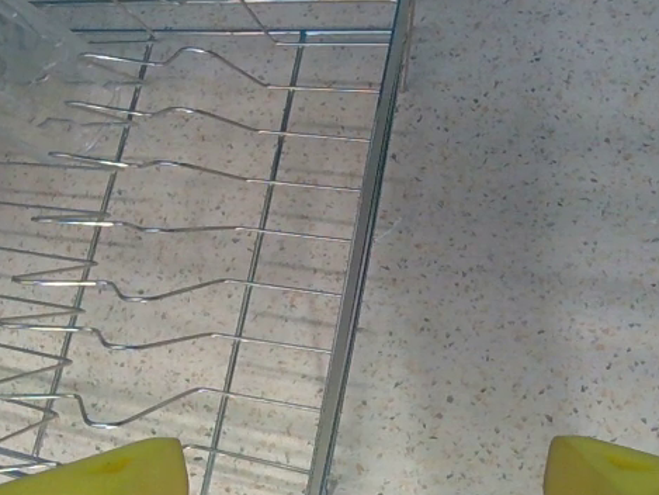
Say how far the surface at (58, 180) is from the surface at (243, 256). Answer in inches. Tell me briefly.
Estimated: 6.3 inches.
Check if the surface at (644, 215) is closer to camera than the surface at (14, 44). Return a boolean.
True
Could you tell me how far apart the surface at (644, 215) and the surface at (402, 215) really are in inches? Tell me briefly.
Somewhere around 5.1 inches.
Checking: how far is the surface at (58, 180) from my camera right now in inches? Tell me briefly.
15.8 inches or so.
